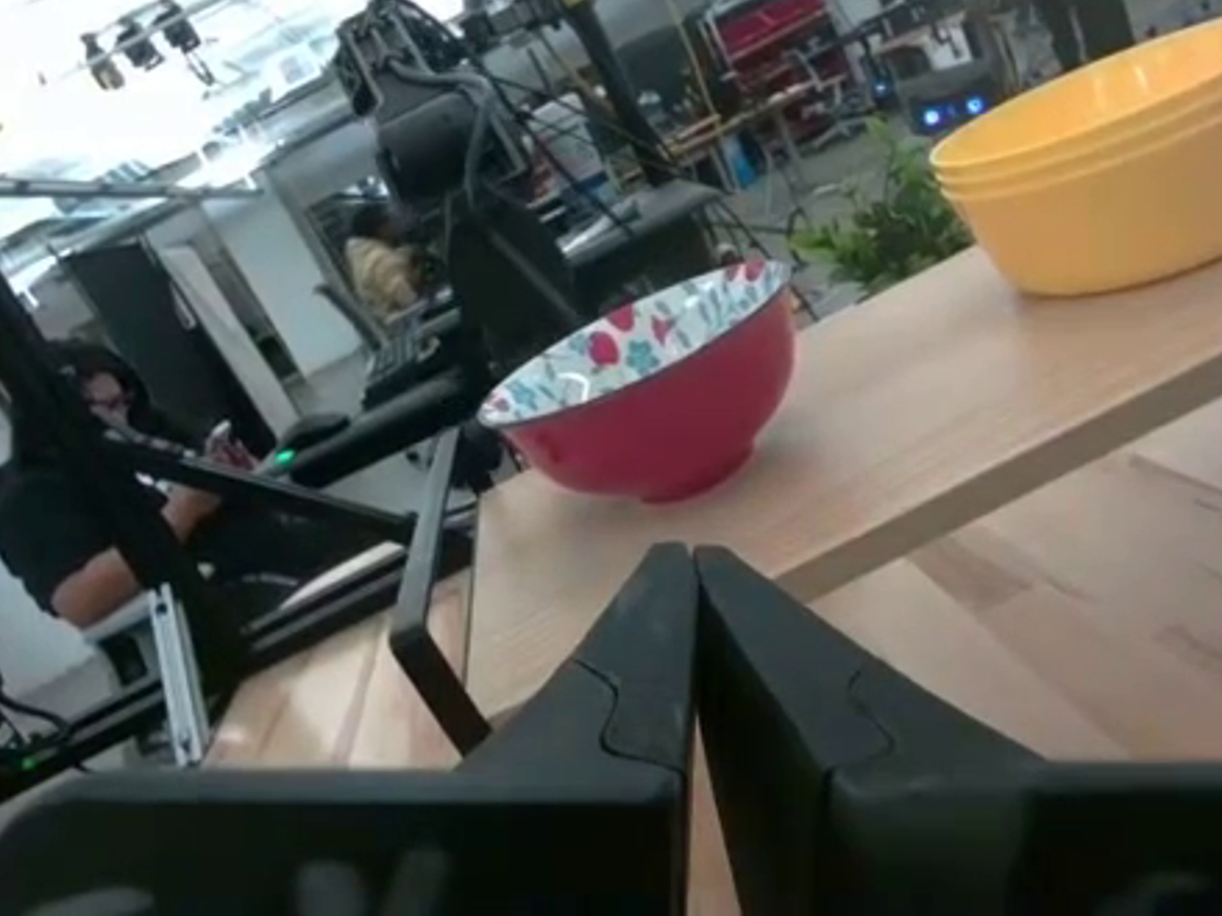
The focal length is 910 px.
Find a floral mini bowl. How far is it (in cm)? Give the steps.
Location: (638, 405)
Endpoints: (533, 463), (792, 334)
Size in the image = sqrt((792 - 533)**2 + (463 - 334)**2) = 289 px
Physical size ~ 9.4 cm
Distance = focal length * physical size / size in the image = 910 * 9.4 / 289 = 29.6 cm
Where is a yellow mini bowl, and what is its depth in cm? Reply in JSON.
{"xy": [1109, 146], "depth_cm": 27.4}
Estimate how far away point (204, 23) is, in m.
3.52
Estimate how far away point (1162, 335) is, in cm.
26.5
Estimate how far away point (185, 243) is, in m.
3.72
